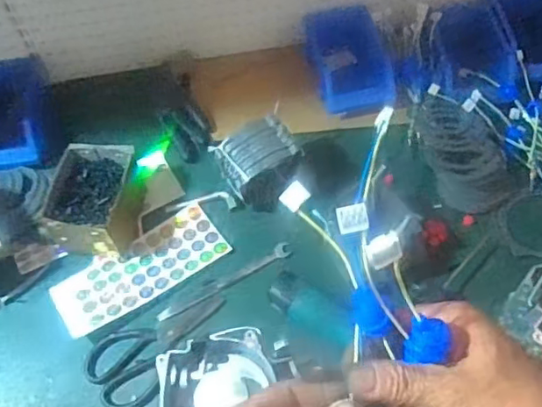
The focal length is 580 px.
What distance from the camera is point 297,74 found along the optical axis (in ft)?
3.282

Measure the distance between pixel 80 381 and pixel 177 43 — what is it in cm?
56.6

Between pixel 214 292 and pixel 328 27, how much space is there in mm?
486

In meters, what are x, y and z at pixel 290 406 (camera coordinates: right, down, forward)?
(0.012, 0.122, 0.348)

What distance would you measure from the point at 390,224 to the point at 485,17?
42.5cm

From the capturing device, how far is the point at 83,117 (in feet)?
3.091

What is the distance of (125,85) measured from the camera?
960 millimetres

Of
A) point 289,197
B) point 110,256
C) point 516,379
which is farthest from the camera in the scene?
point 110,256

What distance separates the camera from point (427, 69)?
37.18 inches

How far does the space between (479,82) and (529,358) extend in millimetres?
694

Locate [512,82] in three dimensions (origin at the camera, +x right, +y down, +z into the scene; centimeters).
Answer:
(39.0, -19.6, 91.9)

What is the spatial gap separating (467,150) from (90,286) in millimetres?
596

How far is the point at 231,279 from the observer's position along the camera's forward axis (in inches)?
32.71

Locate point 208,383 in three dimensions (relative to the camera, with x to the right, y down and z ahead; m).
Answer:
(-0.062, 0.179, 0.575)

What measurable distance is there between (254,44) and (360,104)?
0.234 m

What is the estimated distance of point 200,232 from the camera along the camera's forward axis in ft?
2.870

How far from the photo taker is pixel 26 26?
94.2 centimetres

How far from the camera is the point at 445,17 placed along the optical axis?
96.0 cm

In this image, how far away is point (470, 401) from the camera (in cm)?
31.7

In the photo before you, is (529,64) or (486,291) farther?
(529,64)

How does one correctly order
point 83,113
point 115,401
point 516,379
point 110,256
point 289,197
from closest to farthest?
1. point 516,379
2. point 289,197
3. point 115,401
4. point 110,256
5. point 83,113

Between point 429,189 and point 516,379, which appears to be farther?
point 429,189
